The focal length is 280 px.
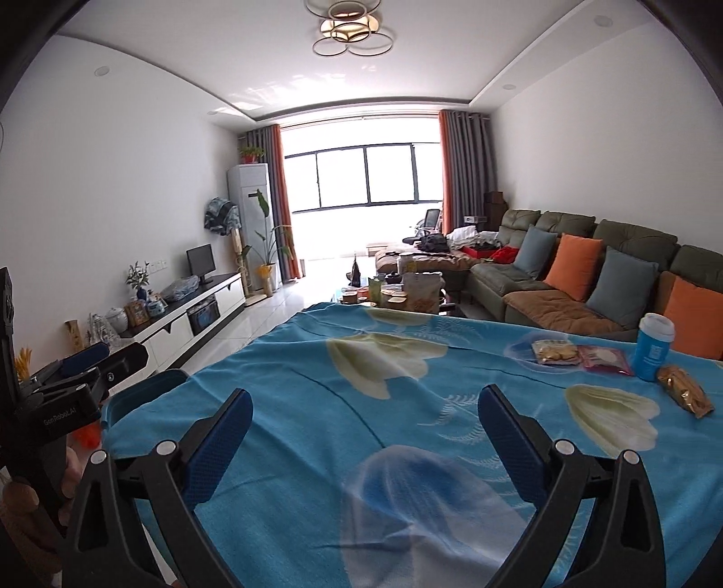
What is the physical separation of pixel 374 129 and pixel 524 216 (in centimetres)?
314.6

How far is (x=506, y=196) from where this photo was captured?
10.212 ft

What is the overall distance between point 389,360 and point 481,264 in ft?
7.12

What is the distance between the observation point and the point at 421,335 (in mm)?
412

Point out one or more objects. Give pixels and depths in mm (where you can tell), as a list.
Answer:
- pink wrapper (603,358)
- blue cup (653,346)
- blue floral cloth (344,394): 294 mm
- yellow snack packet (555,352): 303 mm
- brown snack bag (685,391)

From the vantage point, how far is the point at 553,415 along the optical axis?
0.22m

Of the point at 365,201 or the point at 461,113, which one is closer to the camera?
the point at 461,113

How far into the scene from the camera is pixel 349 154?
15.343 feet

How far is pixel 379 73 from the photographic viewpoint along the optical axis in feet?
6.98

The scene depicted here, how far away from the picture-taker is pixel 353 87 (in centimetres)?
245.8

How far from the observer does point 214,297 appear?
2.41 m

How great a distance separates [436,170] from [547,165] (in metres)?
2.97

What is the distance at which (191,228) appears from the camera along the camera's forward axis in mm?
2541

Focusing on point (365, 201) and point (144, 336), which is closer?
point (144, 336)

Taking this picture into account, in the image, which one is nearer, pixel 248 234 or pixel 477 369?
pixel 477 369

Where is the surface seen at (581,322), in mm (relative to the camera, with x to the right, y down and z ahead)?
(1078, 44, 1072)

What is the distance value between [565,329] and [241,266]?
3.38 metres

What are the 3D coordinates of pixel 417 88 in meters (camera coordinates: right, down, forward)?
(0.639, -2.722, 2.506)
